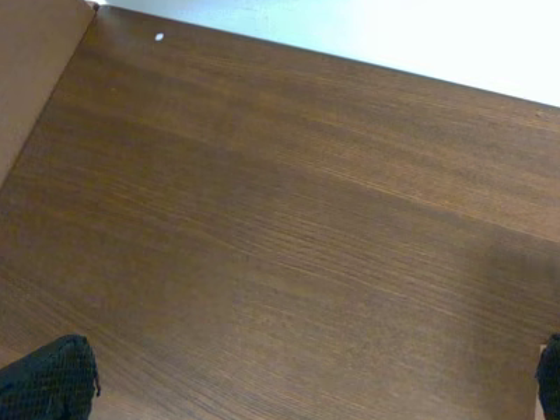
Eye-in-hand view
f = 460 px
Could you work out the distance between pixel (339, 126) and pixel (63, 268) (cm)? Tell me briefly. The vector from pixel (339, 126) to pixel (63, 268) has a length of 34.4 centimetres.
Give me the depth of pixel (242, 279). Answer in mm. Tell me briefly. Pixel (242, 279) is at a depth of 483 millimetres.
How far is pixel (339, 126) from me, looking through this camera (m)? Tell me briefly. The estimated depth of pixel (339, 126) from the camera is 0.510 metres.
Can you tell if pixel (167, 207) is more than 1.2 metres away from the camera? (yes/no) No
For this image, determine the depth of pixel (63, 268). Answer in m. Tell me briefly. From where the picture was taken, pixel (63, 268) is about 0.527 metres away.
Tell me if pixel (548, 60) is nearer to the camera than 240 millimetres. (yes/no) No
